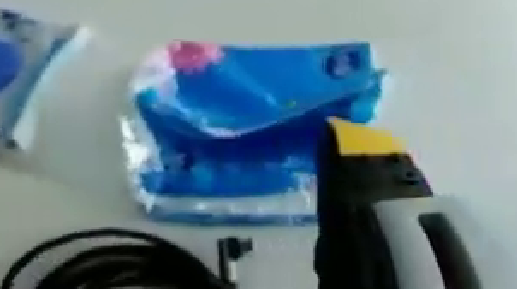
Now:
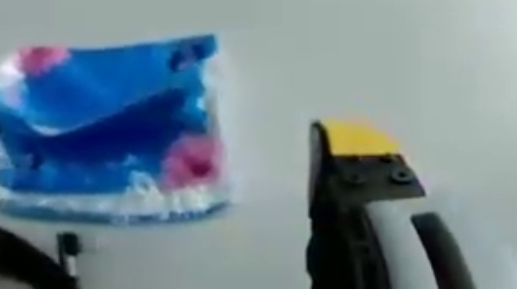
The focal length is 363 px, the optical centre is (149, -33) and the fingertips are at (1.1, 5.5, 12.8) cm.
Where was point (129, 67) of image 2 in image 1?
[287, 70]
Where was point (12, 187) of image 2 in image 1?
[161, 190]
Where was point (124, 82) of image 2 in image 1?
[286, 85]
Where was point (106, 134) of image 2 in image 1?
[272, 135]
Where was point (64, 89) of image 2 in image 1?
[226, 89]
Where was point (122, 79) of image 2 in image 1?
[283, 82]
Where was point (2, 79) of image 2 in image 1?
[155, 75]
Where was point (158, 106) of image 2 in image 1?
[331, 111]
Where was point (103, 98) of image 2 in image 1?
[270, 100]
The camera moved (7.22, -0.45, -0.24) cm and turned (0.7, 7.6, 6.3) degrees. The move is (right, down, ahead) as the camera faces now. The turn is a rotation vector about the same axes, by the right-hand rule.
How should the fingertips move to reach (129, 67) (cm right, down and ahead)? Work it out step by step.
Same point in image 1: (287, 70)
Lens distortion: too large to triangulate
Depth ≈ 20.9 cm
Right of the camera ≈ -1.2 cm
Down from the camera ≈ 6.0 cm
Offset = (right, down, depth) - fingertips = (-1.2, 6.0, 20.9) - (1.1, 5.5, 12.8) = (-2.3, 0.5, 8.1) cm
Would closing now pinch that exact spot? no
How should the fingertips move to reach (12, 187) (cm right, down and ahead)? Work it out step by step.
Same point in image 1: (161, 190)
Lens distortion: too large to triangulate
Depth ≈ 16.3 cm
Right of the camera ≈ -7.5 cm
Down from the camera ≈ 12.2 cm
Offset = (right, down, depth) - fingertips = (-7.5, 12.2, 16.3) - (1.1, 5.5, 12.8) = (-8.6, 6.7, 3.5) cm
Would closing now pinch that exact spot? no
